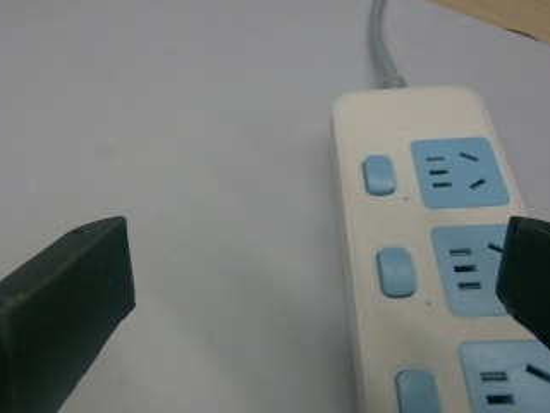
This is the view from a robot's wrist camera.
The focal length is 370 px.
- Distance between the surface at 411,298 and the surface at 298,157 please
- 98mm
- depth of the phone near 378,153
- not found
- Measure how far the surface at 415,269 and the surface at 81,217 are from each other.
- 161mm
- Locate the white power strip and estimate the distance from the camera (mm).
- 430,250, 139mm
